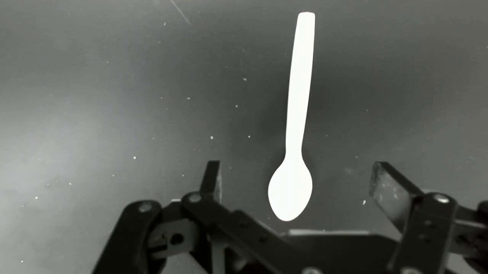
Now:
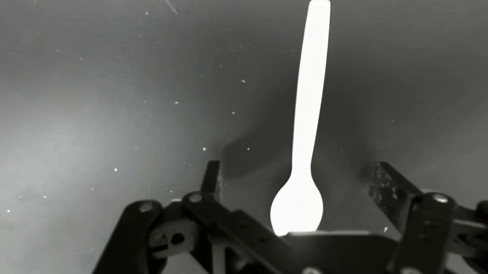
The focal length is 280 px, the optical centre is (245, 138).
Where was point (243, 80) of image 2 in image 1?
[245, 79]
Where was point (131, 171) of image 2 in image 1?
[148, 158]
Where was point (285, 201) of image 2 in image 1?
[281, 180]
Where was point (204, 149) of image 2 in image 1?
[212, 137]
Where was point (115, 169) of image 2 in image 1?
[134, 157]
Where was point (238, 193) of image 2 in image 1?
[241, 175]
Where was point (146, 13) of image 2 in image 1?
[164, 23]
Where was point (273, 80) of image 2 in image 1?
[270, 78]
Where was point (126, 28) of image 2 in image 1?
[146, 36]
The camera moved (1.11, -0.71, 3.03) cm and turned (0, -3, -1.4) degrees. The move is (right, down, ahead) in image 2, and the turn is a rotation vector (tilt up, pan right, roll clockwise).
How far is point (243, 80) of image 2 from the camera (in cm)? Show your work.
In image 1: (245, 79)
Lens distortion: small
With the camera's turn undone = (245, 79) rotated by (0, 3, 1.4) degrees = (261, 79)
Parallax in x = 261 − 243 = 18 px
Pixels from centre = 261 − 245 = 16 px
Depth = (focal length × move right − pixels from centre × move ahead) ÷ parallax = (280 × 1.11 − 16 × 3.03) ÷ 18 = (310.8 − 48.48) ÷ 18 = 262.32 ÷ 18 = 14.6 cm
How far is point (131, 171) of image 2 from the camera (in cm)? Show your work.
In image 1: (148, 158)
Lens distortion: small
With the camera's turn undone = (148, 158) rotated by (0, 3, 1.4) degrees = (164, 156)
Parallax in x = 164 − 131 = 33 px
Pixels from centre = 164 − 245 = -81 px
Depth = (focal length × move right − pixels from centre × move ahead) ÷ parallax = (280 × 1.11 − (-81) × 3.03) ÷ 33 = (310.8 − (-245.43)) ÷ 33 = 556.23 ÷ 33 = 16.9 cm
